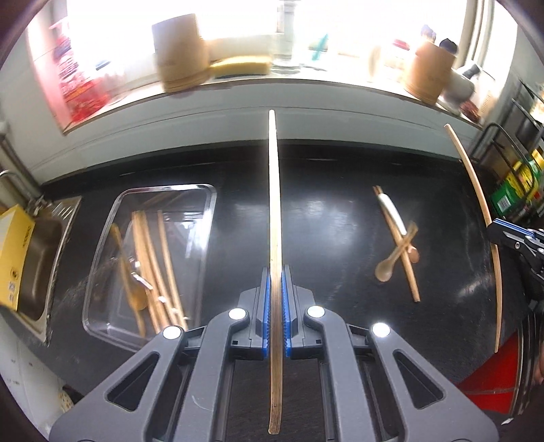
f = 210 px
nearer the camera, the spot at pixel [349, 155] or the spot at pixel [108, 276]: the spot at pixel [108, 276]
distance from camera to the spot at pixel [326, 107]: 13in
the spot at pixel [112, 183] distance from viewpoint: 16in
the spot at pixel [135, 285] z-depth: 10in
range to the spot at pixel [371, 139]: 16in
